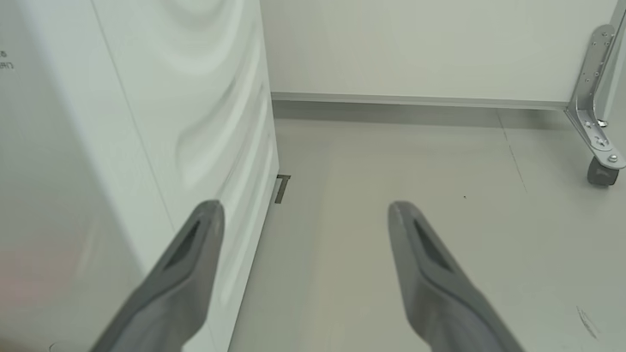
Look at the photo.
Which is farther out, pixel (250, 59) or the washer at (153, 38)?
pixel (250, 59)
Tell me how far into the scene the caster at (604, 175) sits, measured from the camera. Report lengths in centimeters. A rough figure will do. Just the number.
76
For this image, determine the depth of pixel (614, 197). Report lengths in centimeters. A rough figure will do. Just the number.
76
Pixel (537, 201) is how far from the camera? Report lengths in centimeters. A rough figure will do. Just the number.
76
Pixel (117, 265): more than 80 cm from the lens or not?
Nope.
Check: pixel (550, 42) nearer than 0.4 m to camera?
Nope.
